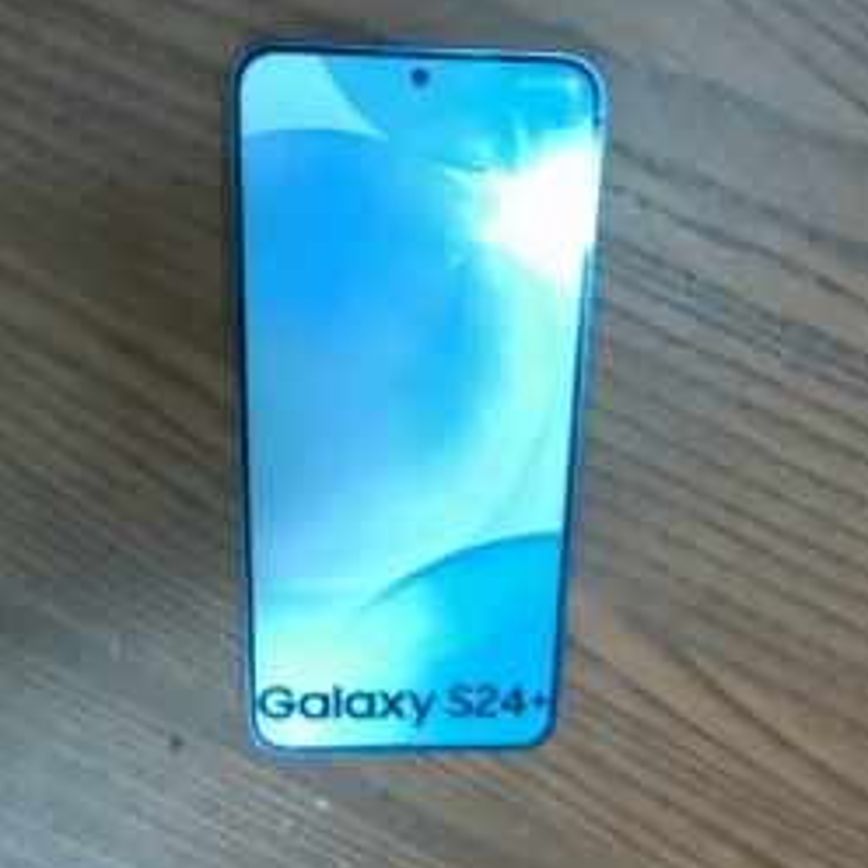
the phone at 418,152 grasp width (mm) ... 75
